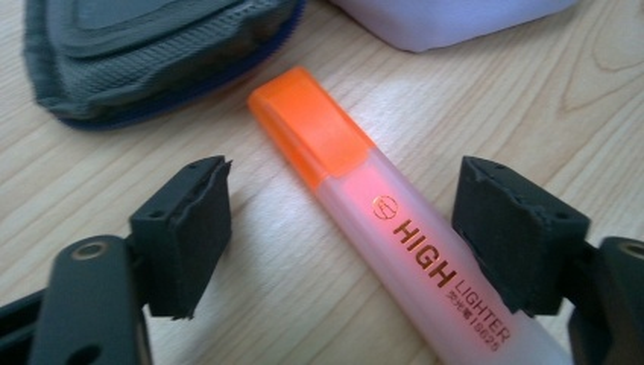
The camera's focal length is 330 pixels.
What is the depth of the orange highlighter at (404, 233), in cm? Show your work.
Actual span ≈ 2.3 cm
Edge pixels: (371, 265), (431, 210)
Apparent span = √((431 − 371)² + (265 − 210)²) = 81 px
Depth = focal length × actual span / apparent span = 330 × 2.3 / 81 = 9.4 cm
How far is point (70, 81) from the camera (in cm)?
11.0
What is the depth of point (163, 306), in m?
0.068
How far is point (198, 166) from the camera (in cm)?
8.6
